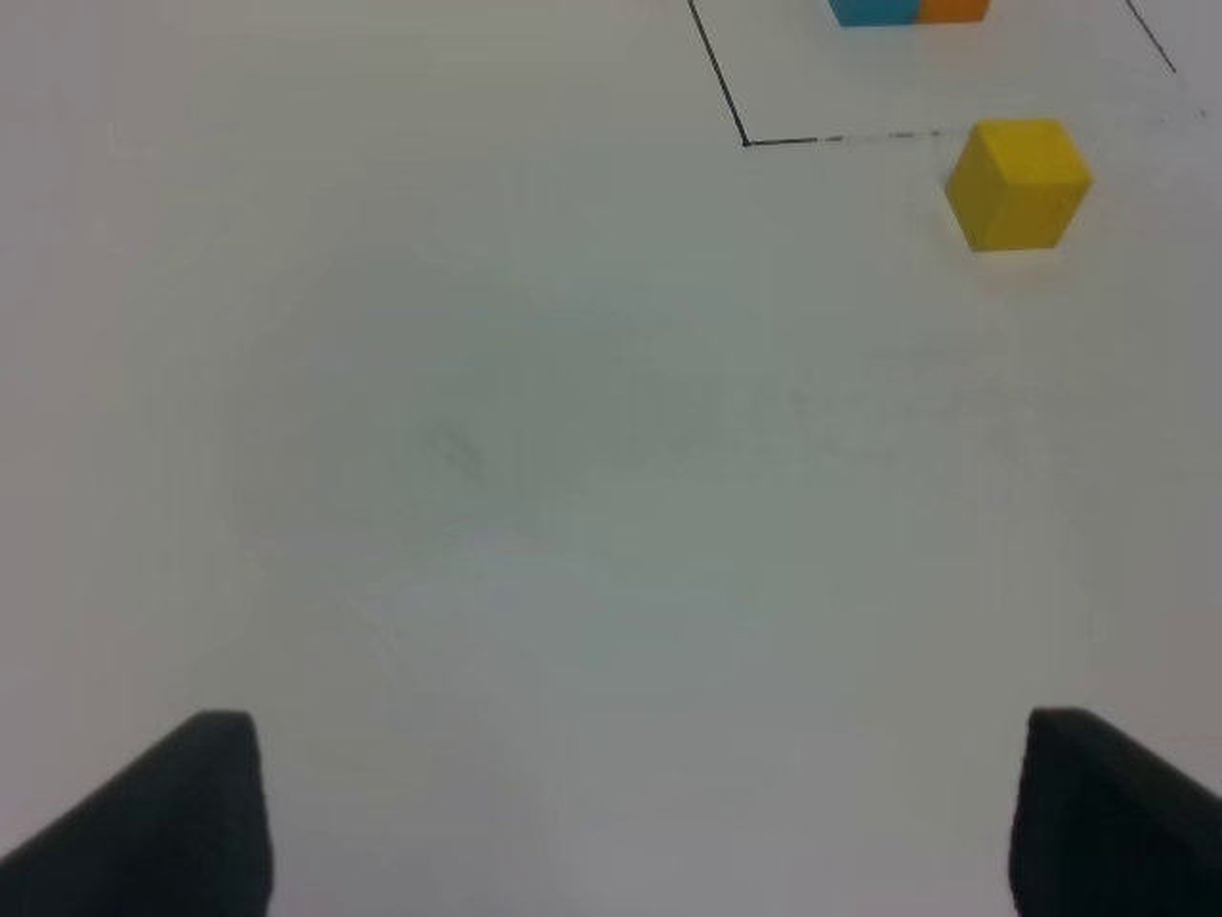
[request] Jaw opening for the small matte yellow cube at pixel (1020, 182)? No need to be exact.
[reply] 6 centimetres
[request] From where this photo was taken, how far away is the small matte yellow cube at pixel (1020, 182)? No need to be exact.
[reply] 48 centimetres
